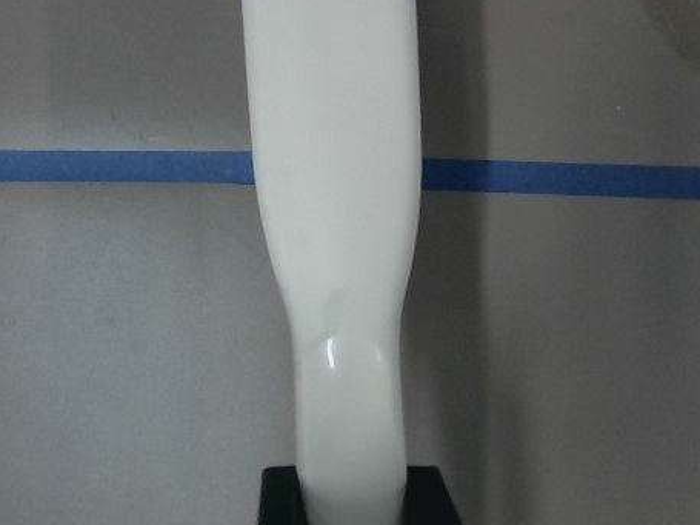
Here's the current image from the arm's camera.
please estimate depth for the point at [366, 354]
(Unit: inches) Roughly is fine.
roughly 6 inches
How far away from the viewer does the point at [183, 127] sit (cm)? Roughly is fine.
roughly 22 centimetres
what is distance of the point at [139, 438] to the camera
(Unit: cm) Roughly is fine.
roughly 23 centimetres
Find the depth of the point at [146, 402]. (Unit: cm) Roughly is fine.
roughly 23 centimetres
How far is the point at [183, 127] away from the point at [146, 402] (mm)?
roughly 89 millimetres
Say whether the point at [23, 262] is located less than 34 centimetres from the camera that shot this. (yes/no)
yes
